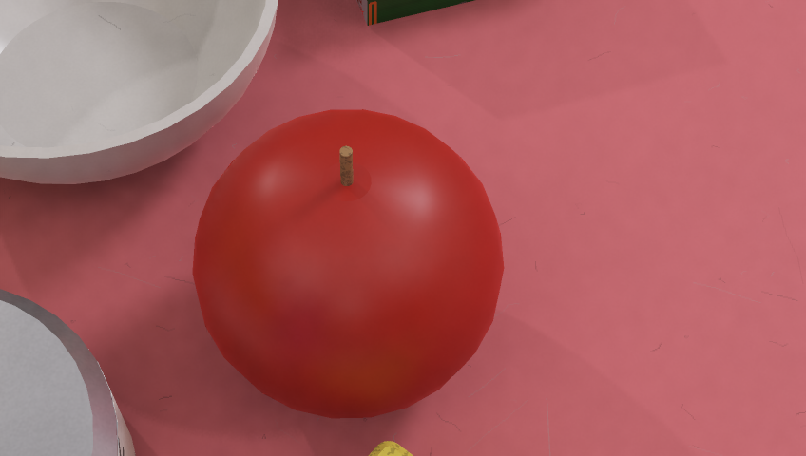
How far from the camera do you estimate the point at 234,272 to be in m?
0.231

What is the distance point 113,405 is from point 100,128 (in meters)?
0.098

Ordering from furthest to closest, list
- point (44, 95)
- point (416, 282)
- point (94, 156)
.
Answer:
1. point (44, 95)
2. point (94, 156)
3. point (416, 282)

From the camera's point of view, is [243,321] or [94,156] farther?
[94,156]

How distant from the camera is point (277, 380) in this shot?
237 mm

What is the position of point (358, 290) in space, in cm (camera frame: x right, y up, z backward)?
(-0.9, -1.2, -22.4)

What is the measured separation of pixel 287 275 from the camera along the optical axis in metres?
0.225

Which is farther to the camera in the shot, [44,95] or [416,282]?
[44,95]

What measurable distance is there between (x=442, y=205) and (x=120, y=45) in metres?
0.138

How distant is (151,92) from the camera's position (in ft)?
1.044

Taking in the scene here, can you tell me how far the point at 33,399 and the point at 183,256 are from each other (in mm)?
69

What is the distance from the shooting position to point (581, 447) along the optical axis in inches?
10.58

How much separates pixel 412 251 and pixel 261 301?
3.2 cm

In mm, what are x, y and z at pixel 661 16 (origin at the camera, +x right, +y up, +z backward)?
(78, 64, -344)

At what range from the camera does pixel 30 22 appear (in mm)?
331

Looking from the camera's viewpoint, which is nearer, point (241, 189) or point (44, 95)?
point (241, 189)

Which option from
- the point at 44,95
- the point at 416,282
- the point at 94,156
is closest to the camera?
the point at 416,282

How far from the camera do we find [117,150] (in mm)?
266

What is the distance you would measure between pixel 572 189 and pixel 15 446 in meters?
0.157

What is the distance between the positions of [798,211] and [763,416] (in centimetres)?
6.3

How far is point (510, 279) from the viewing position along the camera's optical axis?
0.293 meters

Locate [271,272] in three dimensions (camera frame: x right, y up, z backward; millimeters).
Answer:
(-26, -9, -227)

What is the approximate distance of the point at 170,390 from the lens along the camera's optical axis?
10.79 inches
